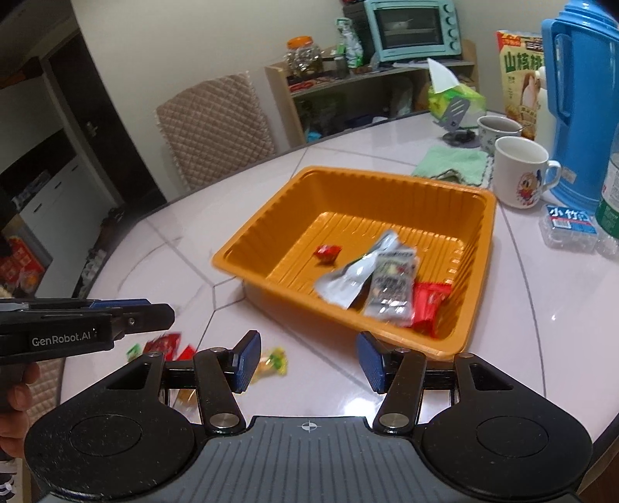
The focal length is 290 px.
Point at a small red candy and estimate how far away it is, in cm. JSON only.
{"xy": [326, 253], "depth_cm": 34.6}
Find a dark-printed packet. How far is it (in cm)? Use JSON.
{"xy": [390, 293], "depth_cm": 25.4}
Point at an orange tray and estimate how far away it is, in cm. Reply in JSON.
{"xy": [270, 217], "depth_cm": 36.7}
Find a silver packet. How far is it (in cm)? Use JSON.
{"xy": [356, 276], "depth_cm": 30.6}
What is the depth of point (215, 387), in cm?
7.0
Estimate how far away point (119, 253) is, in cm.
55.1
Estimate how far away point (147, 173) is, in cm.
257.6
